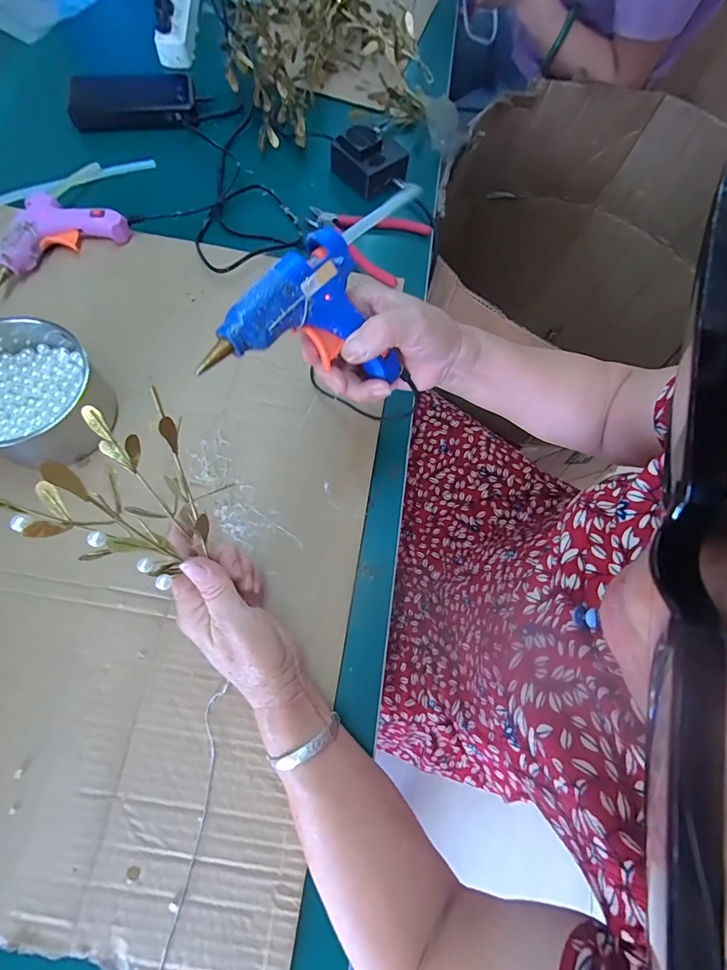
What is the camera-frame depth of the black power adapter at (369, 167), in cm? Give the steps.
Edge pixels: (342, 132), (402, 182)
Real size across the line of sight ~ 10.3 cm
Apparent size = sqrt((402 - 342)**2 + (182 - 132)**2) = 78 px
Focal length ~ 400 px
Depth = focal length * real size / apparent size = 400 * 10.3 / 78 = 52.8 cm
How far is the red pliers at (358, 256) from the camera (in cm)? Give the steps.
Edge pixels: (313, 211), (432, 233)
Real size across the line of sight ~ 15.0 cm
Apparent size = sqrt((432 - 313)**2 + (233 - 211)**2) = 121 px
Depth = focal length * real size / apparent size = 400 * 15.0 / 121 = 49.6 cm
